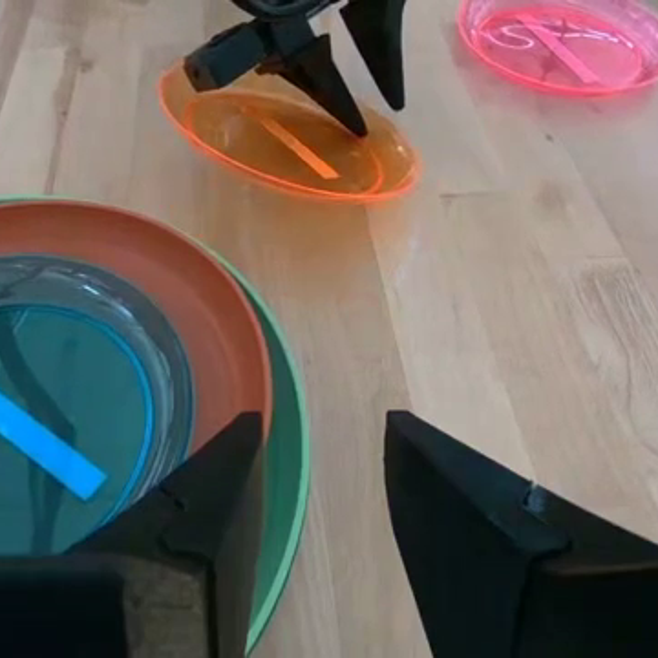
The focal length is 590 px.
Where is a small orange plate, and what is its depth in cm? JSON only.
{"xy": [251, 125], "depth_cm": 37.9}
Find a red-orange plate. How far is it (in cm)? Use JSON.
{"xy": [101, 236], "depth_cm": 26.3}
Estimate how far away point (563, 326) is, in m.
0.301
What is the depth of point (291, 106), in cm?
39.1
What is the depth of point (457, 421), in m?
0.269
